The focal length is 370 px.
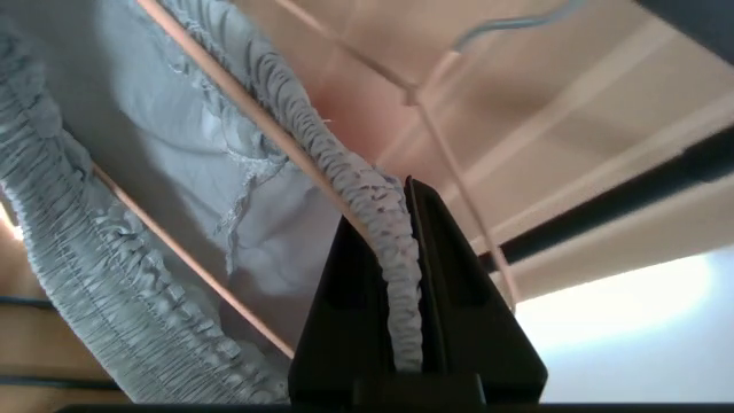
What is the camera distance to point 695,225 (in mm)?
722

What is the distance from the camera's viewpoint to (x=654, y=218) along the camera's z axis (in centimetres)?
73.5

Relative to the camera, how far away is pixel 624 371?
954mm

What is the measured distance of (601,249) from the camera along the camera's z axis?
0.87 meters

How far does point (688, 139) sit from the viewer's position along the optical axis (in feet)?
1.71

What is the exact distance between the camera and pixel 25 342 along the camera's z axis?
76.7 centimetres

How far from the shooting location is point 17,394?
0.74 meters

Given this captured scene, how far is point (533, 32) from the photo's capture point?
1.253 feet

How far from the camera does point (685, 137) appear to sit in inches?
20.40
